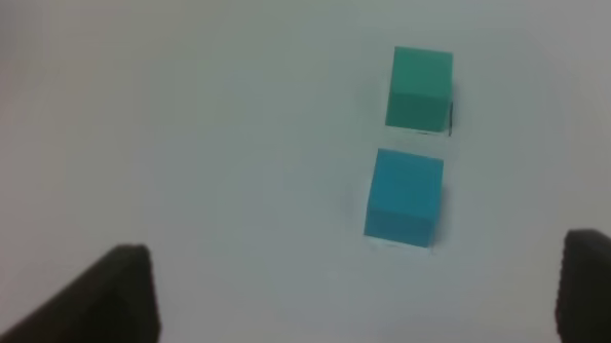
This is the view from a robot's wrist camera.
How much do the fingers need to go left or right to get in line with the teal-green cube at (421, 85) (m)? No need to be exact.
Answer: 0.07 metres right
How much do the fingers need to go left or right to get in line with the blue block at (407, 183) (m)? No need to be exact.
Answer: 0.05 metres right
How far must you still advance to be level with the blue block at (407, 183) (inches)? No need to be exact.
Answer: 9 inches
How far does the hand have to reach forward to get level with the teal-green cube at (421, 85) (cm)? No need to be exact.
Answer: 28 centimetres
